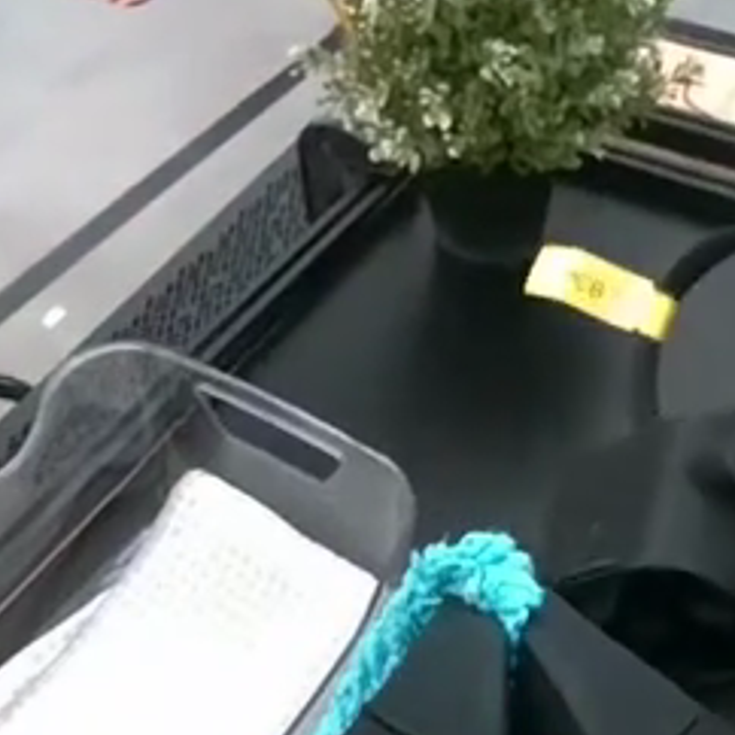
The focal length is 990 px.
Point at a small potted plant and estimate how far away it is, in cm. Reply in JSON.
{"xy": [490, 68], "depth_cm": 43.1}
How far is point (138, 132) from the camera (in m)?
2.248
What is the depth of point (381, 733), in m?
0.072
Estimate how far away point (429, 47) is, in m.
0.448
